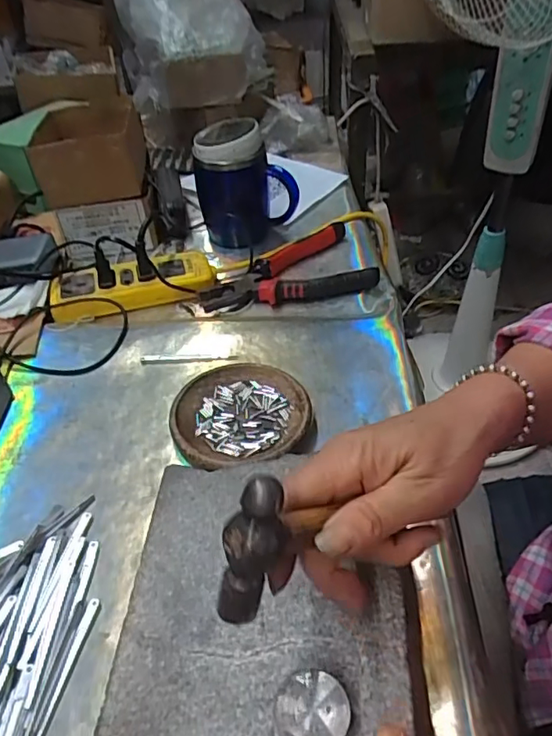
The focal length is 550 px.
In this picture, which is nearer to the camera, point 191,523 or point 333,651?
point 333,651

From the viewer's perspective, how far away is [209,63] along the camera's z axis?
0.818m

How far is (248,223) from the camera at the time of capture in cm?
65.0

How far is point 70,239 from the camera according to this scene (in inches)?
26.18

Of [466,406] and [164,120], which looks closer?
[466,406]

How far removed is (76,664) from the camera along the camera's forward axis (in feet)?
1.125

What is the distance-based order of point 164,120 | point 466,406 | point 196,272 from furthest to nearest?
point 164,120, point 196,272, point 466,406

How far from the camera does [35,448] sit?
46.2cm

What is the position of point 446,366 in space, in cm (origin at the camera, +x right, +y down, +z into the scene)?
(35.4, -0.2, 114.5)

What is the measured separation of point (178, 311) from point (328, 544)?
40.2cm

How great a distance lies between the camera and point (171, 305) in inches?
23.74

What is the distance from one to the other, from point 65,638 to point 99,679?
0.035m

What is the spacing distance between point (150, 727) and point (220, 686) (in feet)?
0.121

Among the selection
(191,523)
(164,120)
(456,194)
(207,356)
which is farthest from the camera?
(456,194)

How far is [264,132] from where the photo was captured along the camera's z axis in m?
0.878

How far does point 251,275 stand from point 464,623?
0.402m

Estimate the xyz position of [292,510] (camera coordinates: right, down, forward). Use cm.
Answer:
(0.8, 6.6, 25.6)

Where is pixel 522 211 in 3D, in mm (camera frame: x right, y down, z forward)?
(590, -375, 1317)

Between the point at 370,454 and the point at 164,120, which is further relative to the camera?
the point at 164,120

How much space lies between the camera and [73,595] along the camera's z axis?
367 millimetres

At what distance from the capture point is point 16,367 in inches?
20.73

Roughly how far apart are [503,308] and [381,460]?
3.906 ft

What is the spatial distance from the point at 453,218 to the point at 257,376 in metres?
1.292
